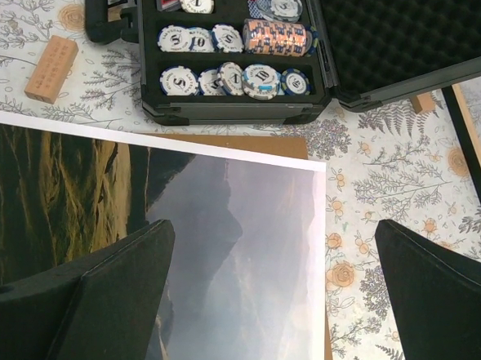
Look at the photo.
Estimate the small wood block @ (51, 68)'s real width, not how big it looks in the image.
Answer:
My estimate is 30 millimetres.
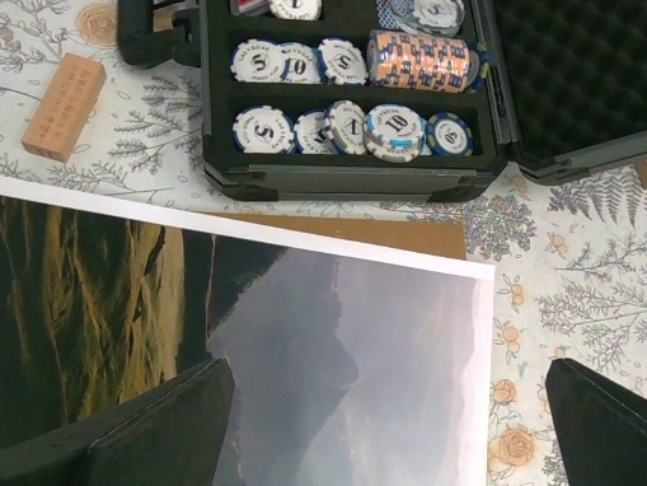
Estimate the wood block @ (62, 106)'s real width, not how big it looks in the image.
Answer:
My estimate is 31 millimetres.
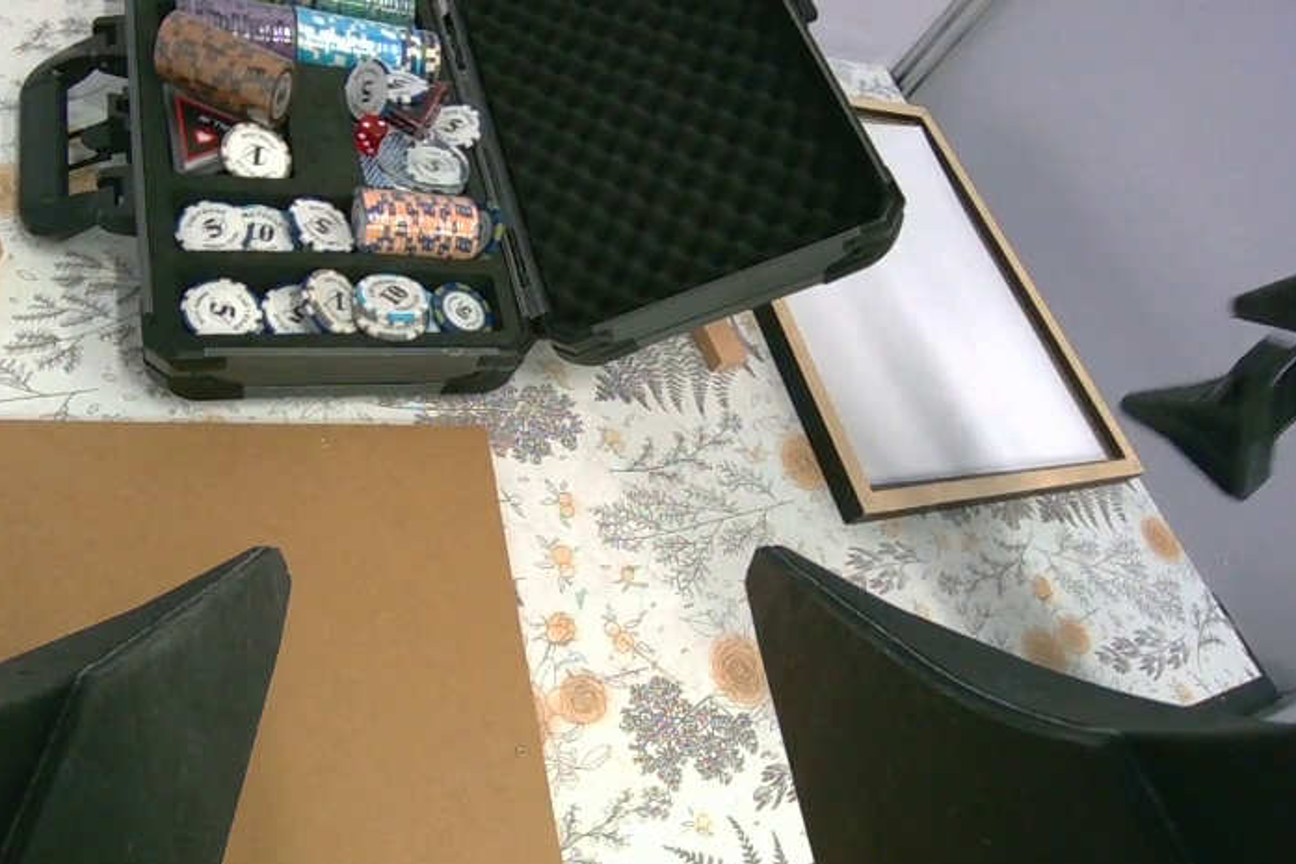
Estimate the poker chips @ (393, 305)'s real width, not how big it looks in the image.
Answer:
My estimate is 38 millimetres.
